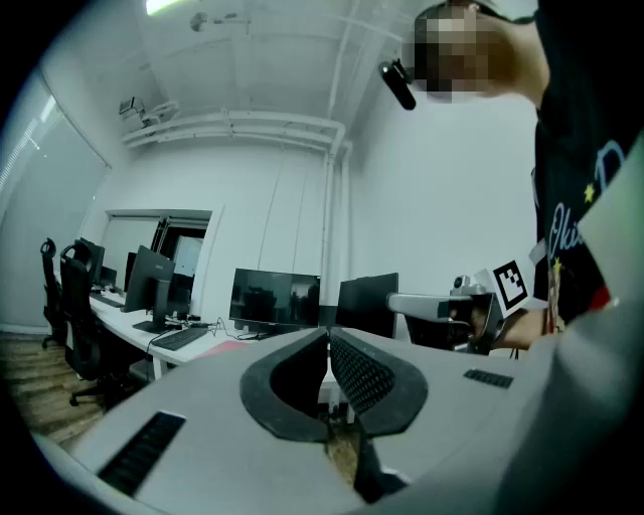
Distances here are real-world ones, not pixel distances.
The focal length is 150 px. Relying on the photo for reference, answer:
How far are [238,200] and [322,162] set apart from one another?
1076 mm

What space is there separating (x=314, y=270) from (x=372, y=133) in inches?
73.74

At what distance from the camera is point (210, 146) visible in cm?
148.5

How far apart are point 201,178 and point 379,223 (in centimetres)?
198.7

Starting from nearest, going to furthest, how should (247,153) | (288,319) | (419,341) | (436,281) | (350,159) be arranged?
(419,341) < (436,281) < (288,319) < (247,153) < (350,159)

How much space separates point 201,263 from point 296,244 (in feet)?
2.863

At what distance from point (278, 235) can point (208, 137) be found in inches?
77.35

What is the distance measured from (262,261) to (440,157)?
59.99 inches

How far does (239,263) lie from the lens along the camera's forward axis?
121.6 cm

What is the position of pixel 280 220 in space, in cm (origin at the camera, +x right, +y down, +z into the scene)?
(-42.3, -33.7, 138.9)

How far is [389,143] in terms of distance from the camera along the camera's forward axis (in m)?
1.234

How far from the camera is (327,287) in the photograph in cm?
128.3

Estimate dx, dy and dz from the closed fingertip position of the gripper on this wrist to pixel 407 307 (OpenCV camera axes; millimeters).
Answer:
(88, 7, 51)

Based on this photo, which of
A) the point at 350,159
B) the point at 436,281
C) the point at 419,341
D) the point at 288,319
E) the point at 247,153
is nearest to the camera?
the point at 419,341

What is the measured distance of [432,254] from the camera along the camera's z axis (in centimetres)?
75.4

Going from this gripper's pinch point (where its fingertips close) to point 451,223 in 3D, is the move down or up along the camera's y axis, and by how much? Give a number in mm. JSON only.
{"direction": "up", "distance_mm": 224}

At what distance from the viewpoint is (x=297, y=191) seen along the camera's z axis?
151.0 cm

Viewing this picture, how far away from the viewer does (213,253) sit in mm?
1186

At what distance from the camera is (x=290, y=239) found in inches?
53.45

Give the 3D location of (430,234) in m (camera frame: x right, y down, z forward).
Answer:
(0.615, -0.125, 0.783)

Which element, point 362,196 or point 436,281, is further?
point 362,196

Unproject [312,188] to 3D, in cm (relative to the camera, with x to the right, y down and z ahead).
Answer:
(-13.5, -73.1, 155.5)

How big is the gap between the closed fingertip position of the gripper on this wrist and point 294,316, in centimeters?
95.7

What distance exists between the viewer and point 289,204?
1.453m

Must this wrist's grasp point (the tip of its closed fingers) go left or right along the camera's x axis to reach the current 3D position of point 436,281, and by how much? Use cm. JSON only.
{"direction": "right", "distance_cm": 58.9}

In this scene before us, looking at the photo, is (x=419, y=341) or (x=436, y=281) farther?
(x=436, y=281)
